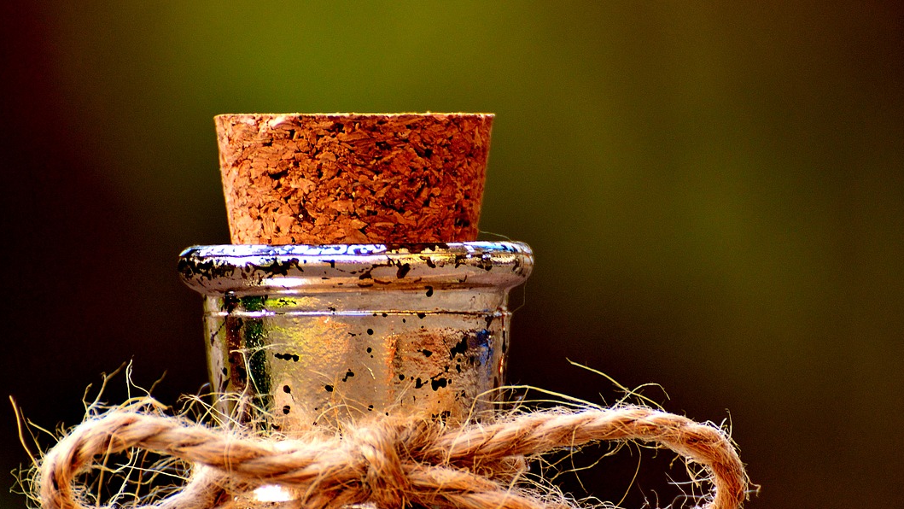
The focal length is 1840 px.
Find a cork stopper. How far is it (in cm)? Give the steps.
Pixel: (352, 176)
Opposite edges: (221, 178), (483, 176)
Size in pixels = √((483 - 221)² + (178 - 176)²) = 262 px
True size ≈ 2.4 cm
Distance = focal length · true size / size in pixels = 1840 · 2.4 / 262 = 16.9 cm
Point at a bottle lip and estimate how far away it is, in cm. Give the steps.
Pixel: (354, 267)
Opposite edges: (181, 271), (531, 264)
Size in pixels = √((531 - 181)² + (271 - 264)²) = 350 px
True size ≈ 3.2 cm
Distance = focal length · true size / size in pixels = 1840 · 3.2 / 350 = 16.8 cm
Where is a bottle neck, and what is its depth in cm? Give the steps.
Pixel: (357, 330)
Opposite edges: (206, 337), (507, 324)
Size in pixels = √((507 - 206)² + (337 - 324)²) = 301 px
True size ≈ 2.8 cm
Distance = focal length · true size / size in pixels = 1840 · 2.8 / 301 = 17.1 cm
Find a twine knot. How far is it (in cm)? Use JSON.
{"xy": [462, 491], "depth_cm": 16.3}
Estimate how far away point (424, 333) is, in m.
0.168
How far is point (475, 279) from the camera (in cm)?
16.8
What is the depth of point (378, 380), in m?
0.168
